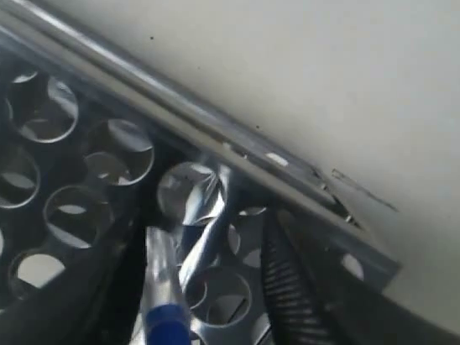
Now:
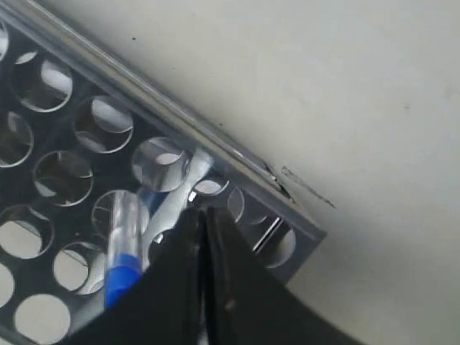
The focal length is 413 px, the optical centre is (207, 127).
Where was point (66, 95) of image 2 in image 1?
[73, 120]
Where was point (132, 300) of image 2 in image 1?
on the gripper
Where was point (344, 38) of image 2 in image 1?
[397, 14]
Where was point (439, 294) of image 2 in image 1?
out of view
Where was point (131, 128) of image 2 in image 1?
[152, 149]
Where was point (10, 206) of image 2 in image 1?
[22, 252]
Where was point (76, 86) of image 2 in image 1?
[83, 110]
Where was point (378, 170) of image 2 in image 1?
[447, 166]
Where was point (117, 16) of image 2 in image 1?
[131, 14]
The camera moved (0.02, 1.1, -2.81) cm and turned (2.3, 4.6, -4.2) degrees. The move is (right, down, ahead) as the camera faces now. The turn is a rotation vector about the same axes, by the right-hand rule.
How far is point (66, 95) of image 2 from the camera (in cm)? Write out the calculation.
In image 1: (73, 120)
Lens distortion: small
Without the rotation = (73, 120) rotated by (-2.3, -4.6, 4.2) degrees = (36, 125)
Disparity in x = 36 - 66 = -30 px
Pixels from centre = 36 - 207 = -171 px
Depth = (focal length · move right - pixels from centre · move ahead) / disparity = (413 · 0.02 - (-171) · (-2.81)) / (-30) = (8.26 - 480.51) / (-30) = -472.25 / (-30) = 15.7 cm
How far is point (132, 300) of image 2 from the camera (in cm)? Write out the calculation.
In image 1: it moves with the camera, so can't triangulate
Depth ≈ 7.2 cm
